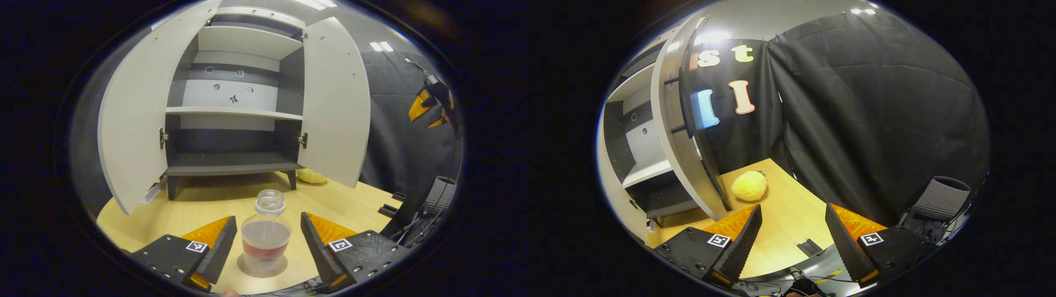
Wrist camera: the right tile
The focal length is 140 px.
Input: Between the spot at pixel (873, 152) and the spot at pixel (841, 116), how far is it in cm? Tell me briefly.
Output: Straight line: 28.6 centimetres.
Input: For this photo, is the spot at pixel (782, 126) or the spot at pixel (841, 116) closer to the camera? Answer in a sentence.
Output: The spot at pixel (841, 116) is closest.
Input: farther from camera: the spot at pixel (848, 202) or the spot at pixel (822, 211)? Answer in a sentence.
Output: The spot at pixel (848, 202) is deeper.
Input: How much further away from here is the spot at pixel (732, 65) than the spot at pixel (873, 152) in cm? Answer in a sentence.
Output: It's 13.4 centimetres deeper.
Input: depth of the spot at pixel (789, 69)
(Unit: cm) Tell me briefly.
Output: Depth: 80.4 centimetres.
